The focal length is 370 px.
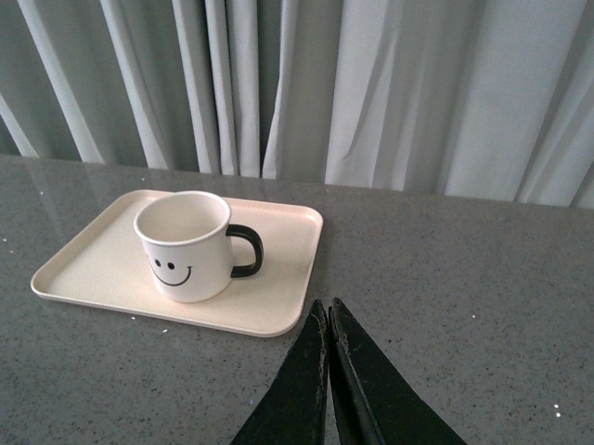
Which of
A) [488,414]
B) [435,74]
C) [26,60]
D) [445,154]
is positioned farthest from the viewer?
[26,60]

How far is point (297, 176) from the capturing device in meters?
0.638

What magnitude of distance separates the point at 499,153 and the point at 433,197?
11.4 cm

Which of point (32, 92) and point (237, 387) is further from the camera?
point (32, 92)

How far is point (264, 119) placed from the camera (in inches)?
22.90

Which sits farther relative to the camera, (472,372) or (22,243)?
(22,243)

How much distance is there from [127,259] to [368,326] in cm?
30.0

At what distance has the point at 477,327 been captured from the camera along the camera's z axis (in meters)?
0.371

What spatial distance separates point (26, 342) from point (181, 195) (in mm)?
207

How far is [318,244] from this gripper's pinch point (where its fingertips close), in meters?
0.385

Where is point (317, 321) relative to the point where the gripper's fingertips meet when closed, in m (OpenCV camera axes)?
(-0.003, 0.000, -0.014)

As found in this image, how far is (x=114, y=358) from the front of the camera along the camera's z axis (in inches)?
13.45

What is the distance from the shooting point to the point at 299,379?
68 mm

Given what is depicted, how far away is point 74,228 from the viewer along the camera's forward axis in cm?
51.5

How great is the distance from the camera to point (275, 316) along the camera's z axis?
381 mm

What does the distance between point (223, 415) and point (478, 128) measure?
1.545 ft

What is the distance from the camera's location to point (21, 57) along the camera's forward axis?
622 millimetres

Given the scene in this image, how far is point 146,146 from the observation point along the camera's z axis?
2.107 ft

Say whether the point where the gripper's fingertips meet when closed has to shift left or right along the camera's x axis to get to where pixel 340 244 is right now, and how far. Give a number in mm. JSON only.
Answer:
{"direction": "right", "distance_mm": 48}

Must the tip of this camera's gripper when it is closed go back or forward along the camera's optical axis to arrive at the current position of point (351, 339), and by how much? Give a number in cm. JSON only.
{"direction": "back", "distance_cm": 2.0}

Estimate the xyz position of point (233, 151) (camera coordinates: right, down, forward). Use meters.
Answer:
(-0.106, -0.125, 0.613)

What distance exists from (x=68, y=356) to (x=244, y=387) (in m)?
0.172

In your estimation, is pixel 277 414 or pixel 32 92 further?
pixel 32 92

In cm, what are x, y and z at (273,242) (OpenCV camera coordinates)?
(-3.1, 2.0, 48.4)

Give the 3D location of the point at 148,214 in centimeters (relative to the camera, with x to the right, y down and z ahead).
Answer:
(-15.7, -1.3, 38.8)

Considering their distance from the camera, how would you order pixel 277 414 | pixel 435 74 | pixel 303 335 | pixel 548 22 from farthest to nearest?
pixel 435 74
pixel 548 22
pixel 303 335
pixel 277 414

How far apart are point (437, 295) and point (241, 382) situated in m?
0.229
